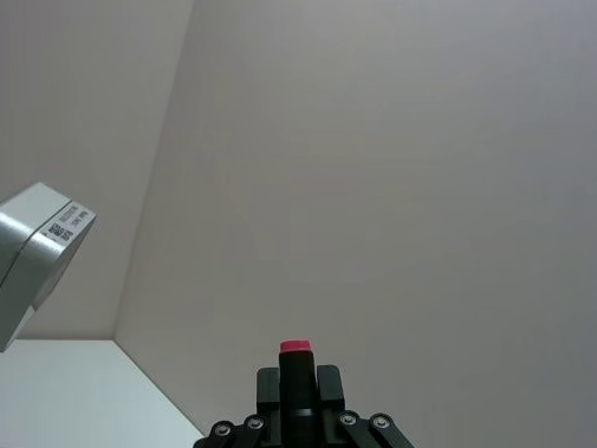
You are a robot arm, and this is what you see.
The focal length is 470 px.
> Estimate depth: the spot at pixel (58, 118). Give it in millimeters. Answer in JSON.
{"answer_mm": 698}
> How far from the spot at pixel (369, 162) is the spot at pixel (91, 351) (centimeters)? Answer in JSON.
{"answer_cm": 54.3}
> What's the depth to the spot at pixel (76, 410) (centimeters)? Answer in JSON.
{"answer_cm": 54.5}
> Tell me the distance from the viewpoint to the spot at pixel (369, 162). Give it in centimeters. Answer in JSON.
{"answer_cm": 47.2}
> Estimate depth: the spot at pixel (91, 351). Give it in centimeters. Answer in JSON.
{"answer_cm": 72.4}
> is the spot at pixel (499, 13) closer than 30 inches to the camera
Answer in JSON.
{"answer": true}
